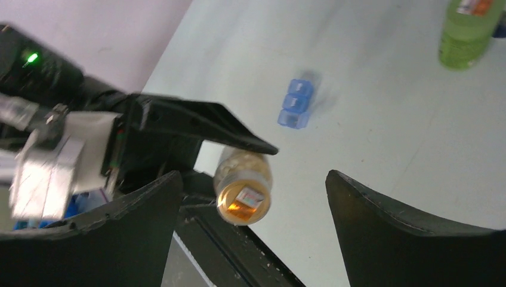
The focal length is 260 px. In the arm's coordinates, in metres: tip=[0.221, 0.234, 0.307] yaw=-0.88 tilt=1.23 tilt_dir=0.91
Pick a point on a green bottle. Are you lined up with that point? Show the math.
Green bottle: pixel (473, 15)
Spot straight below the gripper: (355, 202)
Error right in the image ≈ 0.158 m
Error up in the image ≈ 0.181 m
Image right, in the arm's axes = (cos(yaw), sin(yaw)) = (cos(-0.88), sin(-0.88)) = (0.637, -0.771)
Image up, in the arm's axes = (-sin(yaw), cos(yaw)) = (0.771, 0.637)
Move = error right · image right + error up · image up = 0.158 · (0.637, -0.771) + 0.181 · (0.771, 0.637) = (0.240, -0.007) m
Goal = tip + move = (0.221, 0.234) + (0.240, -0.007) = (0.461, 0.227) m
Distance to move = √(0.240² + (-0.007)²) = 0.240 m
Lined up (within 0.02 m)? 0.240 ≥ 0.02, so no
